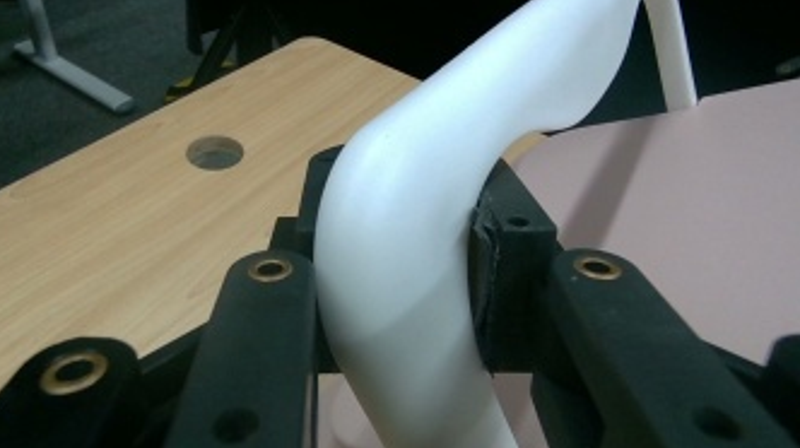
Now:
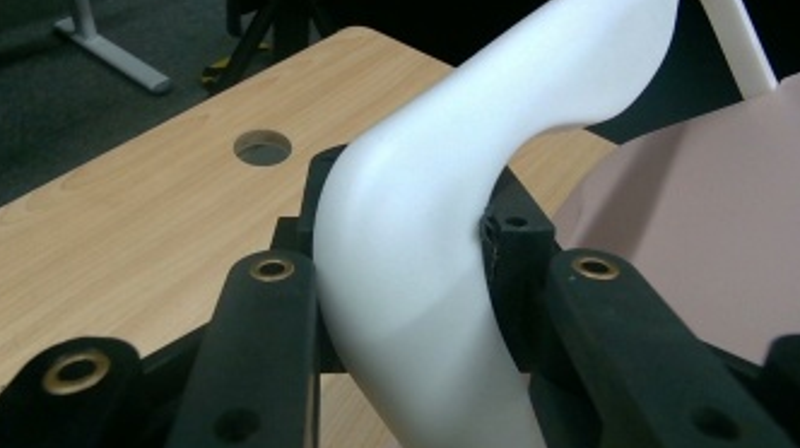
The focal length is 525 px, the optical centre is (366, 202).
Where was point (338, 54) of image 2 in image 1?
[291, 63]
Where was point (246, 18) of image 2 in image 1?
[208, 36]
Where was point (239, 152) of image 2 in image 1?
[192, 158]
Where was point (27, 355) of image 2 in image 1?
out of view
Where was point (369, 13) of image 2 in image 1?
[330, 29]
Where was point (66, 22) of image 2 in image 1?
[25, 45]
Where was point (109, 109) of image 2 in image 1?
[71, 130]
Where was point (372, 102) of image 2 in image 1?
[323, 107]
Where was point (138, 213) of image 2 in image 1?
[89, 218]
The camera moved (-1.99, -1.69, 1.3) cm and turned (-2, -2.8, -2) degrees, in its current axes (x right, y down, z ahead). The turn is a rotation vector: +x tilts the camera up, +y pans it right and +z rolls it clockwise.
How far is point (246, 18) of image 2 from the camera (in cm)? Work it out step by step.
Match in image 1: (208, 36)
Lens distortion: small
Without the rotation = (208, 36) rotated by (2, 2.8, 2) degrees = (240, 13)
Shift in x = 240 - 246 = -6 px, too small to triangulate
Depth ≈ 152.3 cm
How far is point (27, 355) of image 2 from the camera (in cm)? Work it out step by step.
Match in image 1: out of view, so can't triangulate
Depth ≈ 30.3 cm
